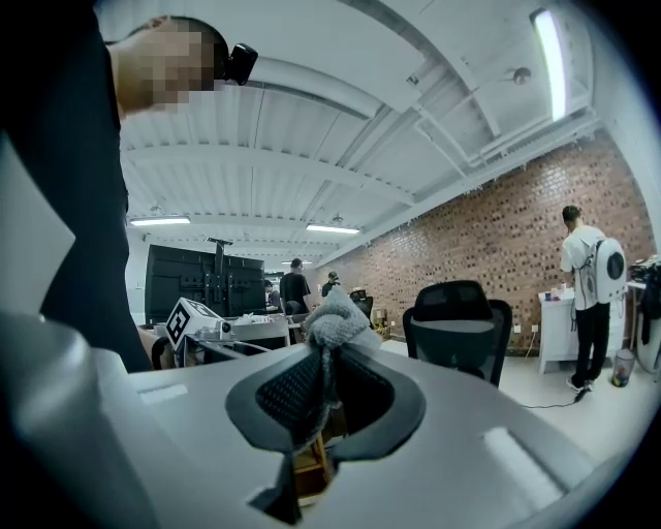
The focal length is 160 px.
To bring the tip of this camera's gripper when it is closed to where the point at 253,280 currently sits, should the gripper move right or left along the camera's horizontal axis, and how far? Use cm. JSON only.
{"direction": "left", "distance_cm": 85.8}

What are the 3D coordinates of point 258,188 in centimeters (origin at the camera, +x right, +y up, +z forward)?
(-114.3, 121.0, 219.6)

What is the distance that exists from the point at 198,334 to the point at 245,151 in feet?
6.721

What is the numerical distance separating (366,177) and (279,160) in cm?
130.8

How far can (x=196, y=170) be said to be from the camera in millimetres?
1519

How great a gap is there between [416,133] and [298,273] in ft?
7.886

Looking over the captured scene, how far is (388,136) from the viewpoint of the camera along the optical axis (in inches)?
58.20

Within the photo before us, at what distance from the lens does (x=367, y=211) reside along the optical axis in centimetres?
331.3

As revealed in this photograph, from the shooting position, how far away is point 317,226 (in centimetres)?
290.3

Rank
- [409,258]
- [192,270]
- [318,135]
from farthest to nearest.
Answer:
[409,258] > [318,135] > [192,270]

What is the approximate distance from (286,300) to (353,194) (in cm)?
208.0

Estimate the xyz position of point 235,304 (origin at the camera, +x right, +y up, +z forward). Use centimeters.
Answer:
(-94.8, -39.0, 139.6)

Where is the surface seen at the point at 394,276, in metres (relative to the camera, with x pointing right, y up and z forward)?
(1.359, -0.243, 3.243)

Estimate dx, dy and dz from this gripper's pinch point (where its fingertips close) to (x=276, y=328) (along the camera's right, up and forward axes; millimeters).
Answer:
(-274, -269, 640)

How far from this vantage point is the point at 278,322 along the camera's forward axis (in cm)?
74.9

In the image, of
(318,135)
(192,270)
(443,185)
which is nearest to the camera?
(192,270)

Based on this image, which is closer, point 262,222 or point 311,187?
point 311,187

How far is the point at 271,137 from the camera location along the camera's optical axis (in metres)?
1.391

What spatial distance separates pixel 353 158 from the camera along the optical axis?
184.6 cm

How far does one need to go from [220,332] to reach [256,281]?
5.188 ft

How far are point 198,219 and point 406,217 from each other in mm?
4191

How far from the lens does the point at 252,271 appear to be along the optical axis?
1.668m

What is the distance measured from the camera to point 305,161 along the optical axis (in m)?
1.781

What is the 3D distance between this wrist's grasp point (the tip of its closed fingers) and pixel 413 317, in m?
0.772

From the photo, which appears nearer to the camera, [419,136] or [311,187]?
[419,136]

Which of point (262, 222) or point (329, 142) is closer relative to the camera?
point (329, 142)

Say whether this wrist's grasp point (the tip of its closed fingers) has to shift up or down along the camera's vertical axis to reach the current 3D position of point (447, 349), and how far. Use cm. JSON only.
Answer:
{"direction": "down", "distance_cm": 34.0}
